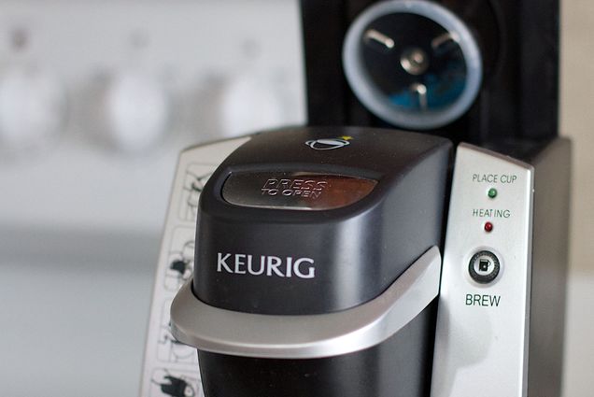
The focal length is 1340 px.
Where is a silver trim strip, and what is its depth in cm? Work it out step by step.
Pixel: (307, 327)
Edges: (176, 338), (436, 295)
Size in pixels = sqrt((436 - 176)^2 + (338 - 295)^2) = 264 px
Physical size ≈ 13.1 cm
Depth = focal length * physical size / size in pixels = 1340 * 13.1 / 264 = 66.5 cm
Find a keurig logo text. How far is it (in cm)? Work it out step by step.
Pixel: (265, 265)
Edges: (217, 262), (315, 269)
Size in pixels = sqrt((315 - 217)^2 + (269 - 262)^2) = 98 px
Physical size ≈ 4.9 cm
Depth = focal length * physical size / size in pixels = 1340 * 4.9 / 98 = 67.0 cm
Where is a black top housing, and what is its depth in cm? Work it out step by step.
Pixel: (318, 235)
Edges: (195, 265), (447, 170)
Size in pixels = sqrt((447 - 195)^2 + (265 - 170)^2) = 269 px
Physical size ≈ 13.7 cm
Depth = focal length * physical size / size in pixels = 1340 * 13.7 / 269 = 68.2 cm
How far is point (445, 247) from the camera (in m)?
0.753
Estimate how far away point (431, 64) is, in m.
0.908
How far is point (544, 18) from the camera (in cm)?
90.9
